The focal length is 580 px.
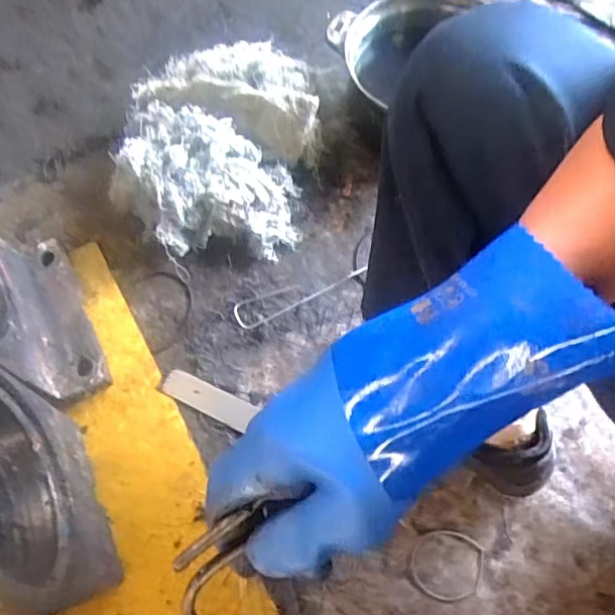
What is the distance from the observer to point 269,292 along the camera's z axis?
781 millimetres

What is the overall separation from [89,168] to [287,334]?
0.410 m

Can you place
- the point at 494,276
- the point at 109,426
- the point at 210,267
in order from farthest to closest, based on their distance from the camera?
the point at 210,267
the point at 109,426
the point at 494,276

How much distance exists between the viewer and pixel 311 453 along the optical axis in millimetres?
256

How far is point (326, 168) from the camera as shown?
841 mm

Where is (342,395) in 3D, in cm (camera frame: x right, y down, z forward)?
(1.6, 4.0, 26.2)

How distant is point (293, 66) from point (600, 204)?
638mm

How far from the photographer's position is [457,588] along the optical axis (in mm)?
637

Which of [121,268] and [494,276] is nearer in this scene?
[494,276]

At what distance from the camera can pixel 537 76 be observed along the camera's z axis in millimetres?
310

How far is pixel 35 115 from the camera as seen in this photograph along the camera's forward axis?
0.920 m

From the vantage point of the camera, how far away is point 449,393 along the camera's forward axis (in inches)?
9.50

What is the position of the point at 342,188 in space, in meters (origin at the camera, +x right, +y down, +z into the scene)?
(0.051, -0.174, 0.849)

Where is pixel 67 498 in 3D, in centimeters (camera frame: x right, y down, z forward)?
(-24.6, 19.5, 59.5)

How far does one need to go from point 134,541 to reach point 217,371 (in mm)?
217

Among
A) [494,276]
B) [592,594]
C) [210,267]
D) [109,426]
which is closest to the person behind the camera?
[494,276]

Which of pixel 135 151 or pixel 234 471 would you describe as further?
pixel 135 151

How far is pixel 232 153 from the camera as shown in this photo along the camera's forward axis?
765 millimetres

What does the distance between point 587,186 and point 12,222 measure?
798mm

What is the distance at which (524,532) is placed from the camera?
0.658 m

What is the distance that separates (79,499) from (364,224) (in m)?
0.493

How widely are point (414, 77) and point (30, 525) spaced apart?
21.16 inches

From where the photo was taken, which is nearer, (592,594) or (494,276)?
(494,276)
